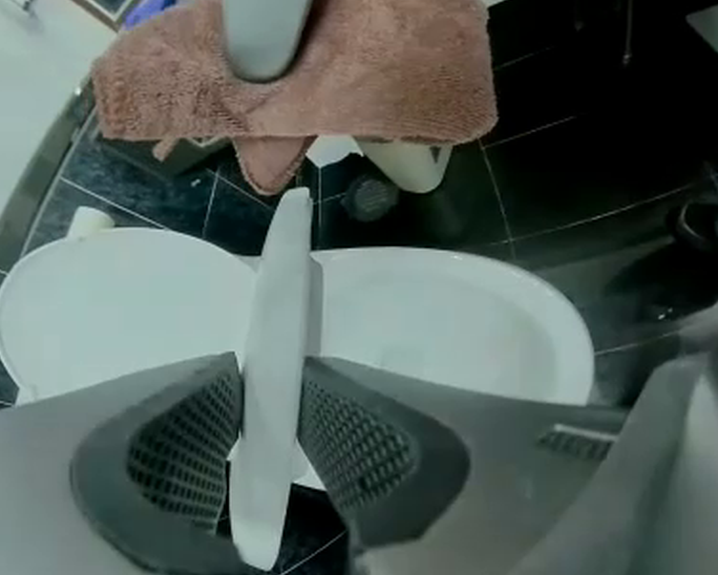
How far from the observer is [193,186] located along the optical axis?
669mm

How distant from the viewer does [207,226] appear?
2.339 ft

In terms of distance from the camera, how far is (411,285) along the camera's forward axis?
1.639 ft

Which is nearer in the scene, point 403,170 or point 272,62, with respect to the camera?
point 272,62

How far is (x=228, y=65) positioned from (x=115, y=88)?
4.0 centimetres

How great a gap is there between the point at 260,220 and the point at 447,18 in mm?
928

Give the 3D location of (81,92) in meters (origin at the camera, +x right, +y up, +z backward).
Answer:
(-0.609, 0.418, -0.346)

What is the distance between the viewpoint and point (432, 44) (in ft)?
0.256

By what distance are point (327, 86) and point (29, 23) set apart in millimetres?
852

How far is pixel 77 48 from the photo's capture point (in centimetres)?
30.6

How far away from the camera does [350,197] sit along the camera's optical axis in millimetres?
1028

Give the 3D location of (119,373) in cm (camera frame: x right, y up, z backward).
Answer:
(-31.9, -14.4, -32.2)

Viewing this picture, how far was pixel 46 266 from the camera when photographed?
242 millimetres

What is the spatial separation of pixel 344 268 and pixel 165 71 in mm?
455

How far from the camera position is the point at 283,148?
0.412 feet

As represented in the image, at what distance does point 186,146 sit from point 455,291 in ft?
1.934

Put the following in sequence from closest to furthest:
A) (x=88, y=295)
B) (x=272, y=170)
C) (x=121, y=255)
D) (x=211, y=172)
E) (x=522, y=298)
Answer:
(x=272, y=170) → (x=88, y=295) → (x=121, y=255) → (x=522, y=298) → (x=211, y=172)

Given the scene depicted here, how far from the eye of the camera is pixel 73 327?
0.274 m

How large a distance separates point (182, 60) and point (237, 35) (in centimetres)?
2.1

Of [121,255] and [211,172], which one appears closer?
[121,255]

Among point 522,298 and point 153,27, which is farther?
point 522,298

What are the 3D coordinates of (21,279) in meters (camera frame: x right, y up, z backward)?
(-0.420, -0.024, -0.216)

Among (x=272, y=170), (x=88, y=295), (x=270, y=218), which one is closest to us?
(x=272, y=170)
